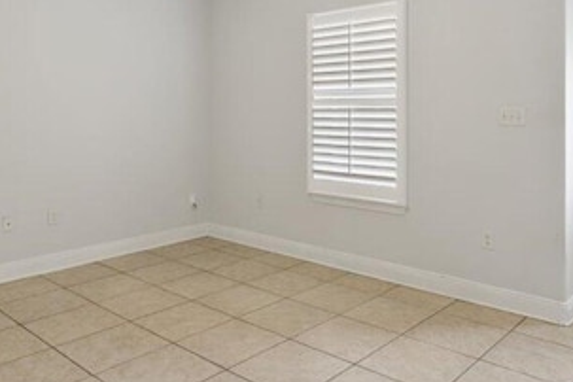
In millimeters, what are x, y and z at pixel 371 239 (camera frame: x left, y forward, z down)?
(-690, 4312, 362)

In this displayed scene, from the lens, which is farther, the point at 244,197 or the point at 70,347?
the point at 244,197

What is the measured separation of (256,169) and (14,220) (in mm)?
2064

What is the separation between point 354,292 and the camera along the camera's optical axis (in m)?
4.00

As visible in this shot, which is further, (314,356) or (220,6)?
(220,6)

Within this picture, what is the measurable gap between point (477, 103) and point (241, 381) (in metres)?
2.29

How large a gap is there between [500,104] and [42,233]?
368cm

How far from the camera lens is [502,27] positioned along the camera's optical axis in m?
3.33

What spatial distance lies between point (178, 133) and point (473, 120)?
295cm

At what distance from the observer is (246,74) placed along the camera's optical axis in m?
5.14

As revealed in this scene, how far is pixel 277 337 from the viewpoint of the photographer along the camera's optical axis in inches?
129

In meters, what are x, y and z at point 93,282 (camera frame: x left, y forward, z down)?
(1.47, 4.31, 0.67)

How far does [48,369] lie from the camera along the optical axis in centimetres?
295

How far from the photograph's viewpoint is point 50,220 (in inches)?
179

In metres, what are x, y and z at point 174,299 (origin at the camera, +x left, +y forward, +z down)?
(0.77, 3.92, 0.73)

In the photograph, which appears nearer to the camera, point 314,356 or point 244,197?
point 314,356

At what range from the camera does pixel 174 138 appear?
5307 millimetres

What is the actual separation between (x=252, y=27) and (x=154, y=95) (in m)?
1.15

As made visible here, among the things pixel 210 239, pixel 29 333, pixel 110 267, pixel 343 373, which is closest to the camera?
pixel 343 373

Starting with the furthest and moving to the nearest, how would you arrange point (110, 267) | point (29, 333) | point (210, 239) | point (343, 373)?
point (210, 239), point (110, 267), point (29, 333), point (343, 373)

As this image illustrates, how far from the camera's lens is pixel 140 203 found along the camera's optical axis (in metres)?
5.12

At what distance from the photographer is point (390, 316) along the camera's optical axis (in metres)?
3.55

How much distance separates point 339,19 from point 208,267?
7.73 ft
